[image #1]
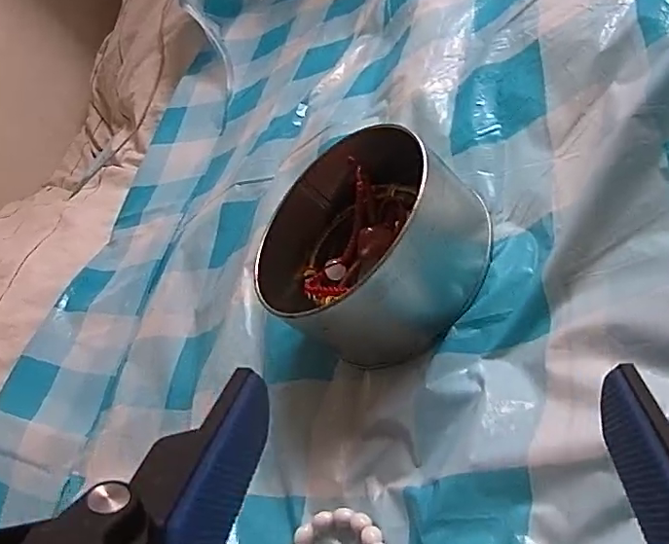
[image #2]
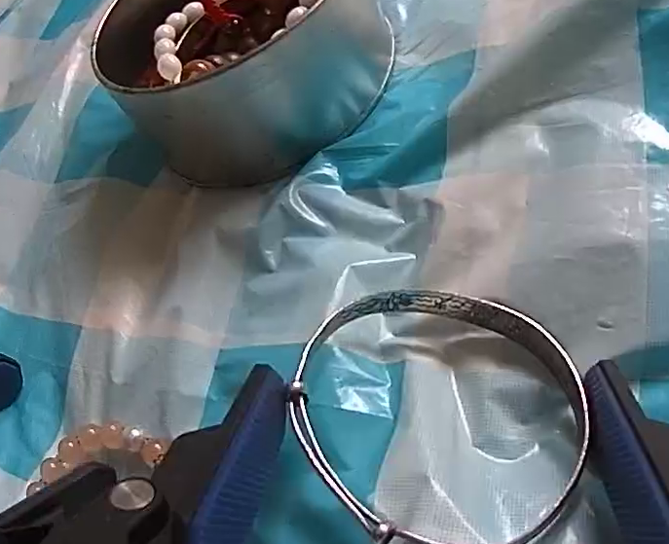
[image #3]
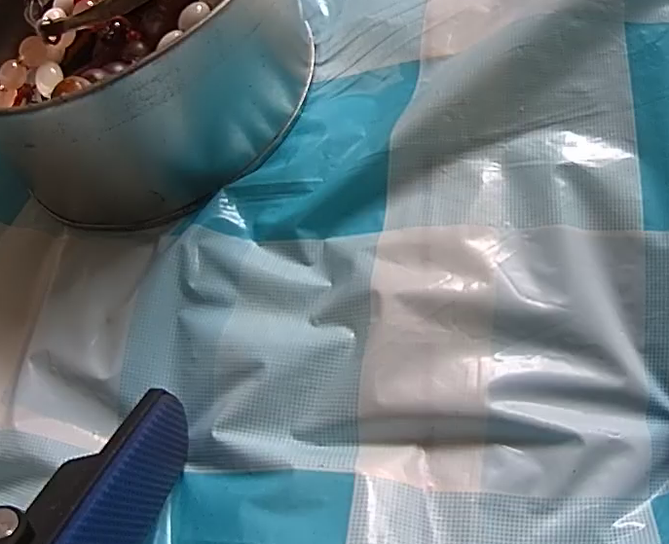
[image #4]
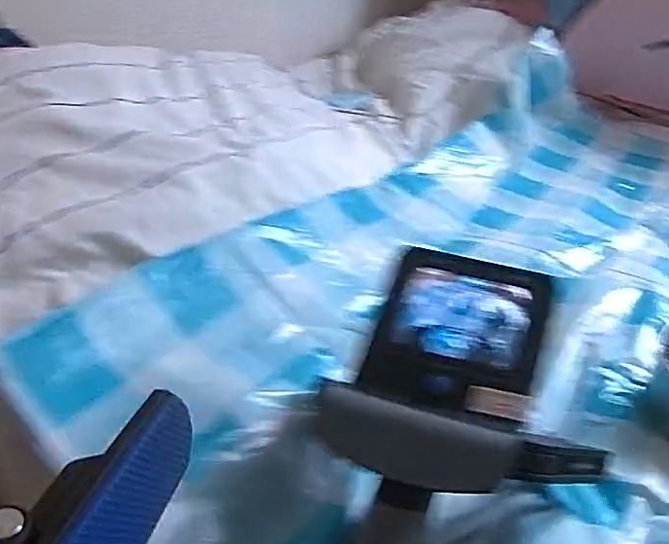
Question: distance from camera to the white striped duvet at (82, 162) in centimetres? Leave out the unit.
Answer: 40.6

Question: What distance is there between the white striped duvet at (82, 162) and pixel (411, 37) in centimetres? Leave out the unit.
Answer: 67.7

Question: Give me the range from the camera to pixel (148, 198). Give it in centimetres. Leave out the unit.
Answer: 41.4

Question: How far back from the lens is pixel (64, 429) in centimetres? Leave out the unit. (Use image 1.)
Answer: 41.6

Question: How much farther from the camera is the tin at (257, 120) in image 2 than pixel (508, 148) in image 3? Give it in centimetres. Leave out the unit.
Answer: 5.1

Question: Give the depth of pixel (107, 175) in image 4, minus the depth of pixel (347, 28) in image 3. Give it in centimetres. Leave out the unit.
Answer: 25.0

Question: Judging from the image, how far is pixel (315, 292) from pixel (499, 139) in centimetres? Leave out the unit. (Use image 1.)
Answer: 11.3

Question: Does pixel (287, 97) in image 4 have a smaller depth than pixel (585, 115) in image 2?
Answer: No

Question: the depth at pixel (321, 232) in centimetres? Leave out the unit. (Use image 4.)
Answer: 49.8

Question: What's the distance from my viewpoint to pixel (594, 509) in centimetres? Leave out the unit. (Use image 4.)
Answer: 29.5

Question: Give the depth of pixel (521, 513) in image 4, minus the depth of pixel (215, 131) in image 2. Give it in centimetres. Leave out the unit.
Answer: 10.4

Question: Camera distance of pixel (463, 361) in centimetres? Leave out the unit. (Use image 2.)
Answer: 12.7

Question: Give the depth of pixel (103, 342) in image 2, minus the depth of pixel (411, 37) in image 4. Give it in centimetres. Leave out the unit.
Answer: -74.8

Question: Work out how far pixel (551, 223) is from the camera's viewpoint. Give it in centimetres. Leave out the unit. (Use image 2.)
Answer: 13.9

